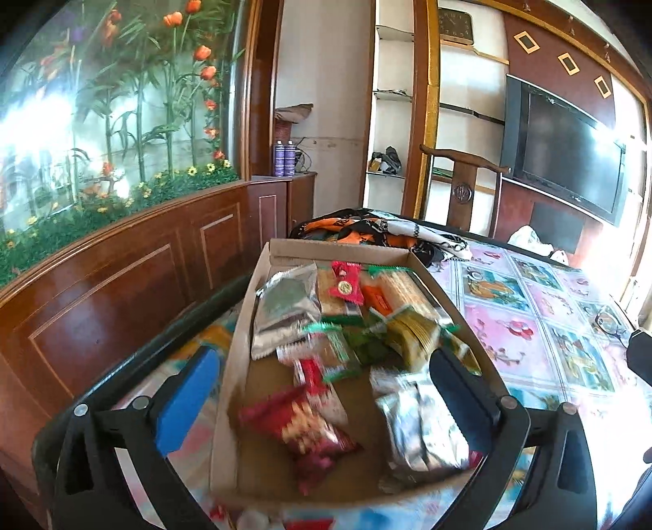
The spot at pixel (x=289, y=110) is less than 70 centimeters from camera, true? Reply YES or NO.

NO.

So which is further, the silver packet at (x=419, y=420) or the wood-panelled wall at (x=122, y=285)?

The wood-panelled wall.

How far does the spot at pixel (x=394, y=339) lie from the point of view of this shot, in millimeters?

174 millimeters.

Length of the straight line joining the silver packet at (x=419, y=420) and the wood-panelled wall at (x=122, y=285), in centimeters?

94.7 centimeters.

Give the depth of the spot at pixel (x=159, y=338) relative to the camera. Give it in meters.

0.212 meters.

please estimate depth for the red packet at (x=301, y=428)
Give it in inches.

5.0 inches.

